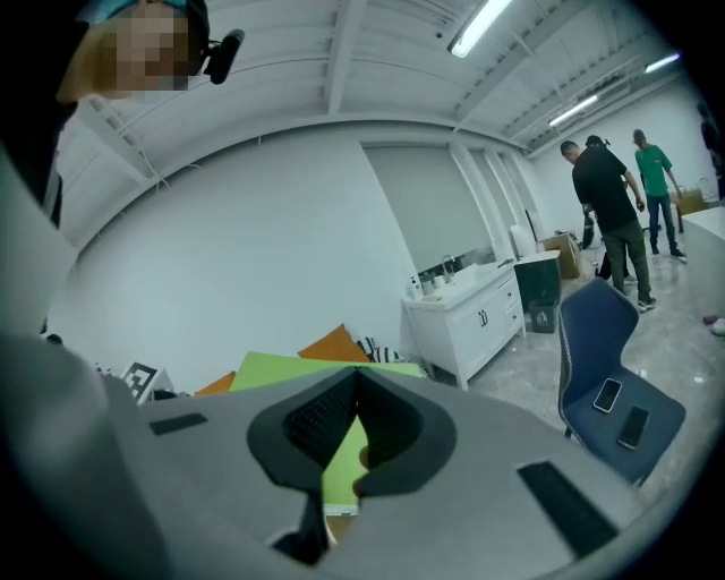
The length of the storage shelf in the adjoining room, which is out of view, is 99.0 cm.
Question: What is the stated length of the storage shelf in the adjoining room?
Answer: 99.0 cm

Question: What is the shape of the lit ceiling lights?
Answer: The lit ceiling lights are long, narrow strips.

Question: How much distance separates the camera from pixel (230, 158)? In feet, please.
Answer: Approximately 4 feet.

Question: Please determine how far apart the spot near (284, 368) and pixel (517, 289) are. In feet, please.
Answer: I get 6 feet.

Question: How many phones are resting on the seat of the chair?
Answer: Two phones

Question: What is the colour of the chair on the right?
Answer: Dark blue

